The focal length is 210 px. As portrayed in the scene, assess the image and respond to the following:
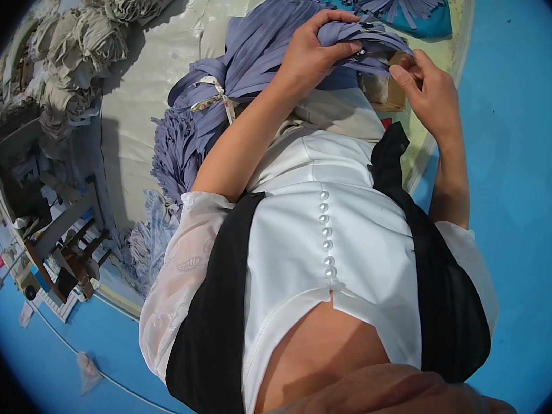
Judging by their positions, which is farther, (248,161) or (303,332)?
(248,161)

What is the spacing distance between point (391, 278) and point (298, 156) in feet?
0.698

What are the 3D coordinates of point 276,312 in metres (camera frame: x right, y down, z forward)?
(-0.001, 0.084, 0.154)

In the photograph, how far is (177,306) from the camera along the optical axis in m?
0.186

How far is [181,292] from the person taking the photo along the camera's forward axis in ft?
0.653

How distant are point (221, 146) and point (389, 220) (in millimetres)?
233

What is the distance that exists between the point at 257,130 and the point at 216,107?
110mm

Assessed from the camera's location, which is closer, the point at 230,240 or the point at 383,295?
the point at 383,295

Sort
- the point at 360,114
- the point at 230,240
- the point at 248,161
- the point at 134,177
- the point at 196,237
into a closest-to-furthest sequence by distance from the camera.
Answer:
the point at 230,240, the point at 196,237, the point at 248,161, the point at 360,114, the point at 134,177

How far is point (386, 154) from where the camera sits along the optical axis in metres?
0.328

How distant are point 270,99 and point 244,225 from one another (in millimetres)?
157

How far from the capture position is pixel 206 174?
297 millimetres

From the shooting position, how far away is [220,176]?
11.47 inches

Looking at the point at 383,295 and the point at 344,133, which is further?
the point at 344,133

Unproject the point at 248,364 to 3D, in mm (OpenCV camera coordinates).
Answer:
(-25, 127, 137)

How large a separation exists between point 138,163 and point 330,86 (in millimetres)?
1061

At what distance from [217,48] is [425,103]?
344 mm

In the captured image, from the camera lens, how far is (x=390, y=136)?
1.156 ft

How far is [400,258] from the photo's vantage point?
0.537ft

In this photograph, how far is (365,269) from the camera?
0.173m

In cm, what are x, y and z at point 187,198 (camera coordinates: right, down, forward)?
(-13.2, -1.2, 29.7)

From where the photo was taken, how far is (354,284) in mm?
169

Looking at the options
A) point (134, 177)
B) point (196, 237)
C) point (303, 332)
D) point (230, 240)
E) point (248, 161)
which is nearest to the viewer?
point (303, 332)
